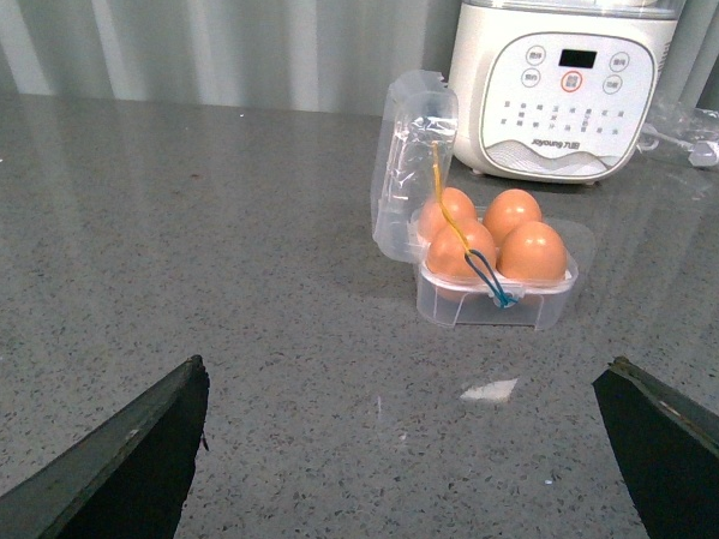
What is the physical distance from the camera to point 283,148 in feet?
1.935

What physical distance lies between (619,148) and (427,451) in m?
0.388

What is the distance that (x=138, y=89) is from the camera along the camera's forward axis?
0.743 m

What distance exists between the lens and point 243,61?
719 mm

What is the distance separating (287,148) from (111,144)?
210mm

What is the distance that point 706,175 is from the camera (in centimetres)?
58.8

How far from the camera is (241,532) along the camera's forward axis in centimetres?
18.8

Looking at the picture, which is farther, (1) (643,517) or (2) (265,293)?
(2) (265,293)

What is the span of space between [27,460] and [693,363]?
361 millimetres

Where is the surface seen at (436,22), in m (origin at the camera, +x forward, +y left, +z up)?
(0.678, -0.109, 0.350)

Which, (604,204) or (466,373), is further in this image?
(604,204)

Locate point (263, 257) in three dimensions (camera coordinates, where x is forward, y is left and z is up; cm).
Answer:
(36.5, 7.3, 0.9)

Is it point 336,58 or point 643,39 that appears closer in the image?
point 643,39

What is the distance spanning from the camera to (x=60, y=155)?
0.531 m

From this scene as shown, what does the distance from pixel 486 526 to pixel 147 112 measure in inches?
27.81

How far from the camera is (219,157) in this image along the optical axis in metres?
0.551

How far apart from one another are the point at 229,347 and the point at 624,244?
347mm

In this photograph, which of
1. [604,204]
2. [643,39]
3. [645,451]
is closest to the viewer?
[645,451]

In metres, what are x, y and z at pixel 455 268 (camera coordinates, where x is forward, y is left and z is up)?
(0.283, -0.057, 0.001)

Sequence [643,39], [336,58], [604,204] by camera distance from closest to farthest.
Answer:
1. [643,39]
2. [604,204]
3. [336,58]

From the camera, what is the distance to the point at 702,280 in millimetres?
374

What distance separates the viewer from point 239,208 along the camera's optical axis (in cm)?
43.8

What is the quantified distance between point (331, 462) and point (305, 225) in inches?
9.39
